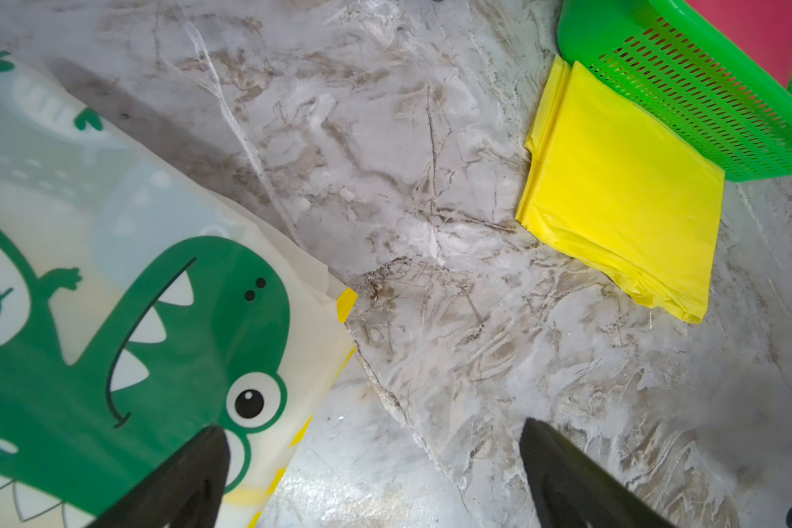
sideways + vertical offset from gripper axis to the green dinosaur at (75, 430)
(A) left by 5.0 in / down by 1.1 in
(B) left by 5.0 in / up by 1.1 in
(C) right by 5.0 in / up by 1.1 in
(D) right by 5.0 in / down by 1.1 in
(A)
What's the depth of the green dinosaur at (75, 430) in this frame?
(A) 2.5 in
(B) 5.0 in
(B)
